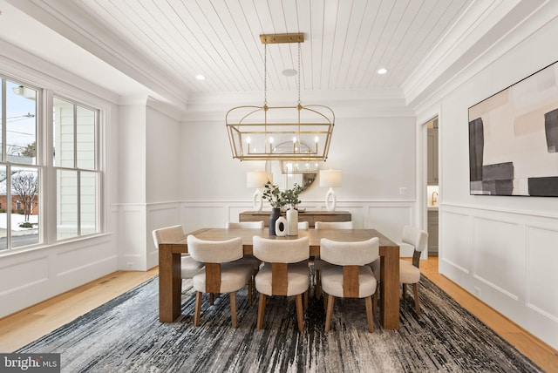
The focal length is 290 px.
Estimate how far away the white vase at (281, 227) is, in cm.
300.6
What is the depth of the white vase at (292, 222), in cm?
305.5
